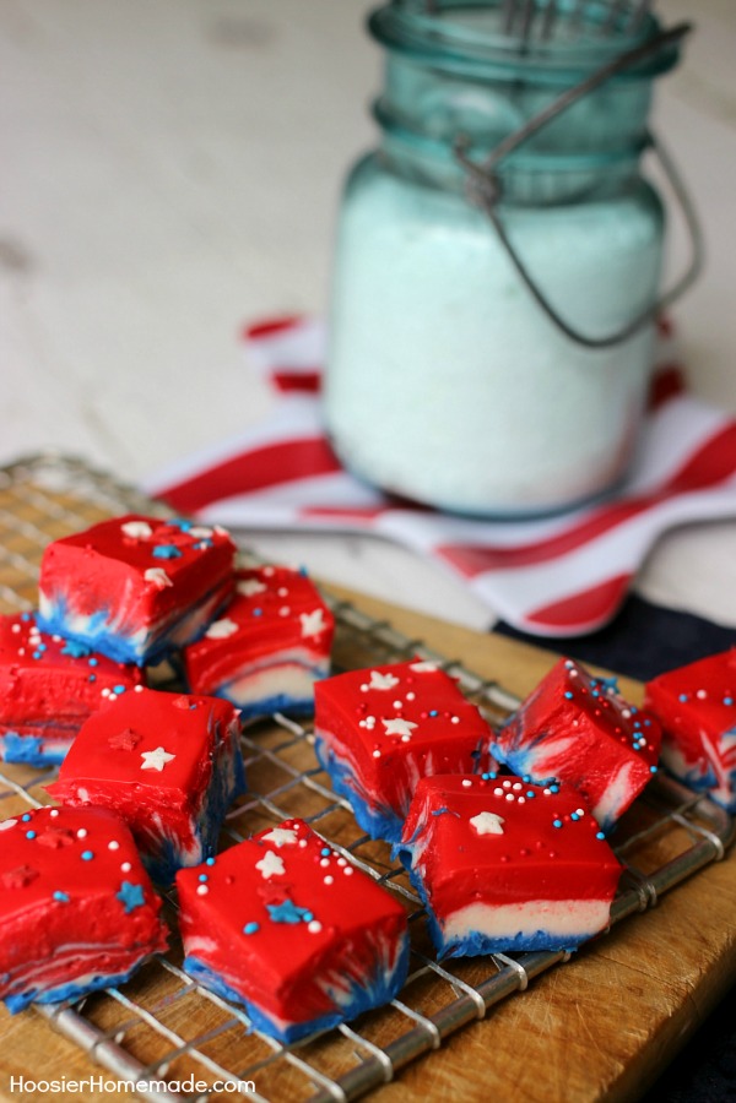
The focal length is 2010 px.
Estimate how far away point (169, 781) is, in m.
0.327
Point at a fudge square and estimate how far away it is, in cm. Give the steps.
Pixel: (292, 933)
Edge pixels: (177, 879), (402, 982)
Span in the image = √((402 − 177)² + (982 − 879)²) = 247 px
True span ≈ 3.8 cm
Distance = focal length × true span / span in the image = 2010 × 3.8 / 247 = 30.9 cm
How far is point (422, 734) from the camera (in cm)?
34.2
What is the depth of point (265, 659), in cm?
36.9
